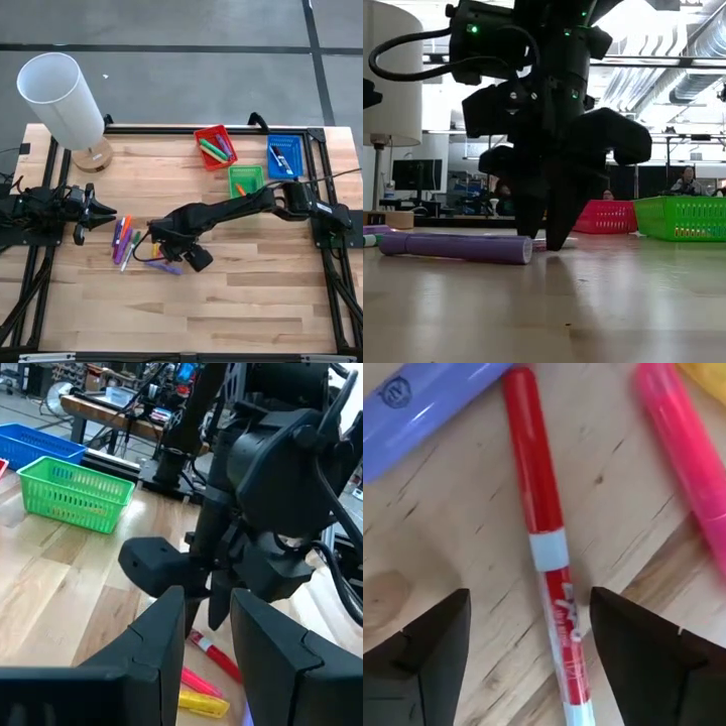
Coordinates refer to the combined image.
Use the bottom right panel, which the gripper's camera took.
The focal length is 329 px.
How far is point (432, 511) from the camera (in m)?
0.099
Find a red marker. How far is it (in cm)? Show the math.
Pixel: (543, 535)
Edges: (531, 550), (566, 544)
Size in the image = √((566 − 531)² + (550 − 544)²) = 36 px
Actual size ≈ 1.0 cm
Depth = focal length × actual size / size in the image = 329 × 1.0 / 36 = 9.1 cm
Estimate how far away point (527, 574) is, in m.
0.102
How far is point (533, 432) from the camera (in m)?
0.088
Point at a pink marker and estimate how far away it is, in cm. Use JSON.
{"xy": [708, 494], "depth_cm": 9.1}
